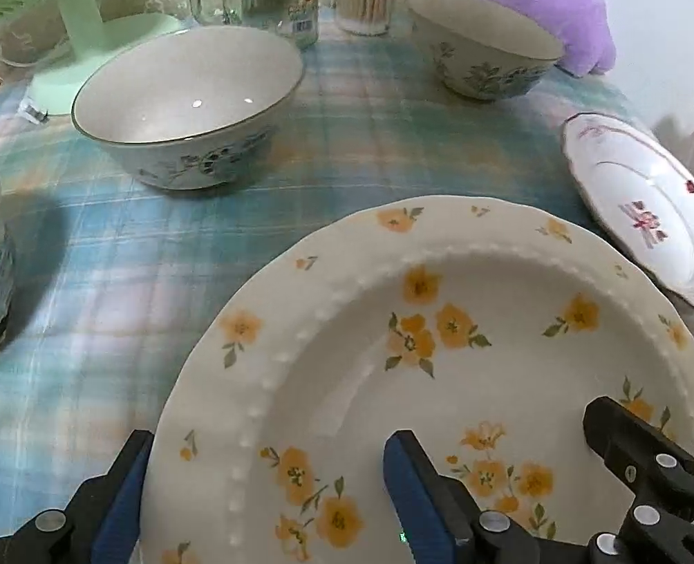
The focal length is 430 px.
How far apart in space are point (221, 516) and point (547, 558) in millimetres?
74

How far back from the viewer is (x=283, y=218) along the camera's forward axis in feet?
0.763

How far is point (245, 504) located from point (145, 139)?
0.220m

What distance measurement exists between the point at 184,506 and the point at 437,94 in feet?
1.090

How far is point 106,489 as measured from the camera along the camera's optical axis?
7.3 centimetres

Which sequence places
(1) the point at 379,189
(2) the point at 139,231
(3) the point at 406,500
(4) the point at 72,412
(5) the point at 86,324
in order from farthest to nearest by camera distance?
(1) the point at 379,189
(2) the point at 139,231
(5) the point at 86,324
(4) the point at 72,412
(3) the point at 406,500

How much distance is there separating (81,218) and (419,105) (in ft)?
0.832

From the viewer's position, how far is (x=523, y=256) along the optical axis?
13.8 centimetres

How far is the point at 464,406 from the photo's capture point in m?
0.134

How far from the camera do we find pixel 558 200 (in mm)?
267

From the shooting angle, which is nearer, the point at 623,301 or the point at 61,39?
the point at 623,301

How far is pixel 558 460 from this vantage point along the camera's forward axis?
0.415ft

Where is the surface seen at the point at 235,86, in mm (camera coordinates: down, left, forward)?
(-124, 65, 240)

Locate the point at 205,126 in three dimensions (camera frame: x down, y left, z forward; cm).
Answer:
(-9.9, 8.4, 24.2)

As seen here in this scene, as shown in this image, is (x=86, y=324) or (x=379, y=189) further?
(x=379, y=189)

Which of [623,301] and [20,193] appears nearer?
[623,301]

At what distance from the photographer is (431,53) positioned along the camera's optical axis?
280 mm

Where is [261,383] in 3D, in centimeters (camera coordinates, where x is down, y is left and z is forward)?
(2.6, 2.1, 10.4)

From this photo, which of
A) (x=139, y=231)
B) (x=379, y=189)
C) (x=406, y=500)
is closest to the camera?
(x=406, y=500)

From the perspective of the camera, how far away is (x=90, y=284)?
0.201 metres

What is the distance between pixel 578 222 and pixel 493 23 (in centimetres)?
18.9

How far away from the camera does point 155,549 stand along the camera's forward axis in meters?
0.076

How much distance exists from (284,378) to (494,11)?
0.363 m
